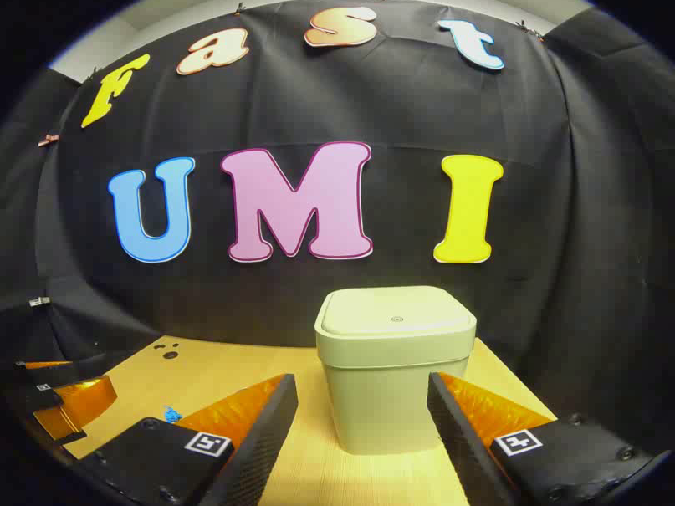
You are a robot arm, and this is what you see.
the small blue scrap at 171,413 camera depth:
40.3 centimetres
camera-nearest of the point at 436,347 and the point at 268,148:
the point at 436,347
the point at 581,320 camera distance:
46.6 centimetres
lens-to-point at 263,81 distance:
50.2 centimetres
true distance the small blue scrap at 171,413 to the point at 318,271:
53.2 centimetres
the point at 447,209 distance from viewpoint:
56.6 centimetres
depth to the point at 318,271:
63.3 centimetres
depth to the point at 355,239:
60.2 centimetres
